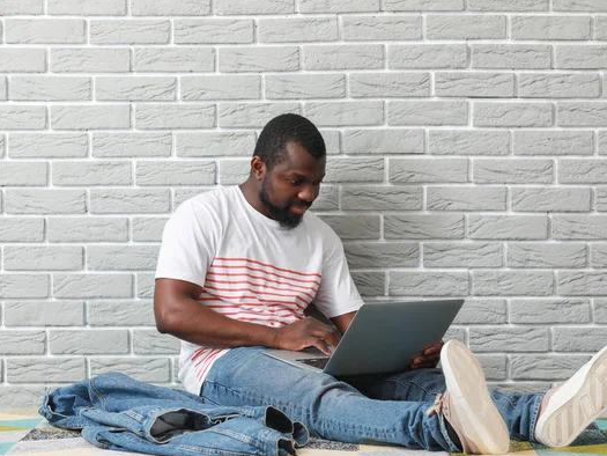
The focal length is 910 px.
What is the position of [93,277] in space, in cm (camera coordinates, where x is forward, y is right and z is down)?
(299, -69, 16)

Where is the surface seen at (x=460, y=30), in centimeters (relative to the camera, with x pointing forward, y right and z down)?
(297, 51, -64)

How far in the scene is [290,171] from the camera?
2.68m

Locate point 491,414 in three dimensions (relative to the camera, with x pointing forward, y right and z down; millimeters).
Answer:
(2011, 415, 411)

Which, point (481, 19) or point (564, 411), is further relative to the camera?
point (481, 19)

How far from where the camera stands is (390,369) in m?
2.58

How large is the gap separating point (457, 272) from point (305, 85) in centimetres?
79

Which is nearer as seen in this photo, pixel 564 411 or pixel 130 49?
pixel 564 411

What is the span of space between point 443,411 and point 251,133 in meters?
1.27

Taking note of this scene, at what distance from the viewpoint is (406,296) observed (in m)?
3.01

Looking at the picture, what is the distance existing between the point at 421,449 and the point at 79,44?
1711mm

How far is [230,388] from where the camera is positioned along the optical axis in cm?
244

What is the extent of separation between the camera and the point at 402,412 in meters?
2.14

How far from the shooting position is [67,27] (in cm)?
297

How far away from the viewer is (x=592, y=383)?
6.76ft

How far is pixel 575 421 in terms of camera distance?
2100 millimetres

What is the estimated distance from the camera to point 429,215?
300 centimetres

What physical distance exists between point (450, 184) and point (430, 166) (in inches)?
3.5

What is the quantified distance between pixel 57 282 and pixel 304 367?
3.42 ft

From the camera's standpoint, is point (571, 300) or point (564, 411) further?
point (571, 300)

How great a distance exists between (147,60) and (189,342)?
38.1 inches
